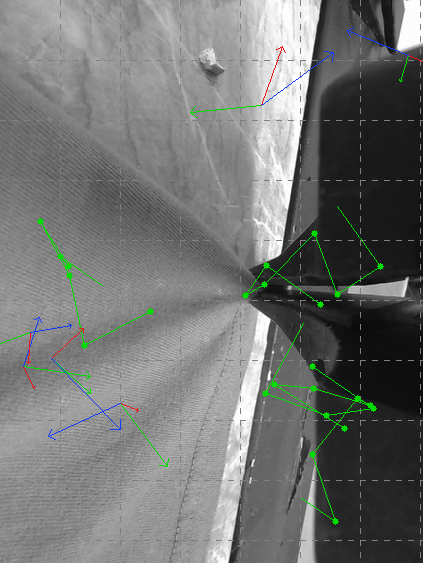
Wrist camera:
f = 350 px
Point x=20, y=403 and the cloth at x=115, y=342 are 2.6 centimeters apart.
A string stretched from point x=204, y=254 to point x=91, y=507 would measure 7.9 centimeters.
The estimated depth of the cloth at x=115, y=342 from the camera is 9.4 centimeters.
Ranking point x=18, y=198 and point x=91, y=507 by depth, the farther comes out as point x=91, y=507.
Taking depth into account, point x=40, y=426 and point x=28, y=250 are 4.1 centimeters apart.
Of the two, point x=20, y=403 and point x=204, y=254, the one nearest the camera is point x=20, y=403.
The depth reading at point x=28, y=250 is 7.1 centimeters.
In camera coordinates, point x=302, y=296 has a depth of 8.8 centimeters.
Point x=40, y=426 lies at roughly 8.1 centimeters from the camera.
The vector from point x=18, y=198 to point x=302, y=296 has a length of 6.6 centimeters.
